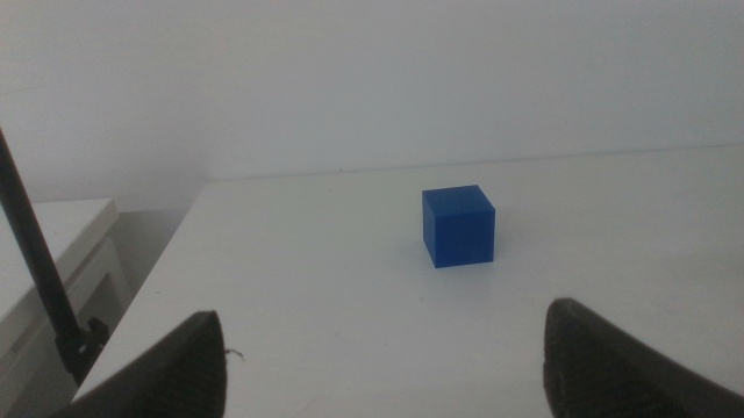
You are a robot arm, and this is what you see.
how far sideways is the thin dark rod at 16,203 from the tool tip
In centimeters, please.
28.1 cm left
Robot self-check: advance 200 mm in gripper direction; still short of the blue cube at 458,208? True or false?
true
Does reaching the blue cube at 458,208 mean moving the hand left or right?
right
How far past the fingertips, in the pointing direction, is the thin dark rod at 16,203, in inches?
approx. 11.4 in
